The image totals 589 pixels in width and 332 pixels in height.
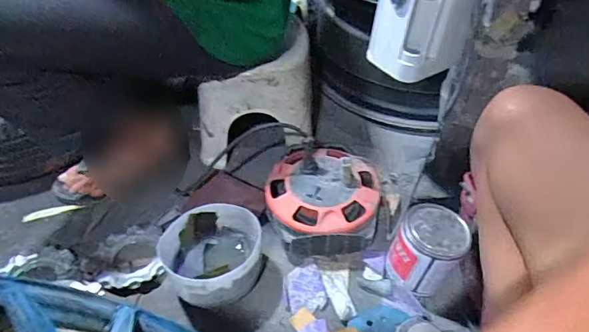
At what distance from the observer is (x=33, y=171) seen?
87.6 cm

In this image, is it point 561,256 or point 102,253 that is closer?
point 561,256

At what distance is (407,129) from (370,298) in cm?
43.2

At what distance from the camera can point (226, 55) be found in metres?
0.73

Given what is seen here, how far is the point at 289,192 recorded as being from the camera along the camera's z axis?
780 mm

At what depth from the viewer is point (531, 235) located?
0.44 m

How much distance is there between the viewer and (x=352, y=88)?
1.05 meters

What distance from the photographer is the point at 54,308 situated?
0.52 meters

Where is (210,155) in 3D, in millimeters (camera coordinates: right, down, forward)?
(-175, -21, 940)

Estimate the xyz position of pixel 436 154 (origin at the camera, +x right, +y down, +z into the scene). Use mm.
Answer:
(239, -20, 761)

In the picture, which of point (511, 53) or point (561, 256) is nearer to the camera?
point (561, 256)

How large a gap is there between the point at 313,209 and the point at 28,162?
0.55m

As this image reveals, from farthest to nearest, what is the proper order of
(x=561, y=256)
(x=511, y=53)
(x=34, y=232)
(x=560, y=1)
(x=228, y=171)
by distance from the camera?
1. (x=560, y=1)
2. (x=228, y=171)
3. (x=34, y=232)
4. (x=511, y=53)
5. (x=561, y=256)

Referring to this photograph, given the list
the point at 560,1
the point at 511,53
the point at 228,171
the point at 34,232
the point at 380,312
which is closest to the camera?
the point at 511,53

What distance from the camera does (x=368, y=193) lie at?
30.95 inches

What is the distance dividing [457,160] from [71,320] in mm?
609

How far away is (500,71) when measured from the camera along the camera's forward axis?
0.66m

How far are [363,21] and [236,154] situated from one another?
37.5cm

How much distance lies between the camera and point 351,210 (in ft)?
2.66

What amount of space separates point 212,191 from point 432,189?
0.39 meters

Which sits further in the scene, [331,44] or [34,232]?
[331,44]

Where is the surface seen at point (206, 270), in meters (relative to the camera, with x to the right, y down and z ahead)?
(-0.140, 0.166, 0.720)

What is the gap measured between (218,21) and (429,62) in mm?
321
